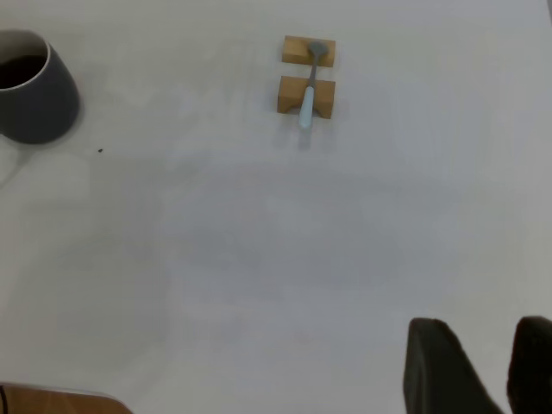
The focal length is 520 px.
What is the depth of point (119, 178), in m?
0.538
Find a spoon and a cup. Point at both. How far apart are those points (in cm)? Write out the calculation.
Spoon: pixel (305, 99), depth ≈ 55.1 cm
Cup: pixel (34, 95), depth ≈ 49.2 cm
Difference across the image ≈ 25.6 cm
Depth difference = 55.1 - 49.2 = 5.9 cm
Distance = √(difference across the image² + depth difference²) = √(25.6² + 5.9²) = 26.3 cm
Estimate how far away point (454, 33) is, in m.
0.653
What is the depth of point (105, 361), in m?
0.451
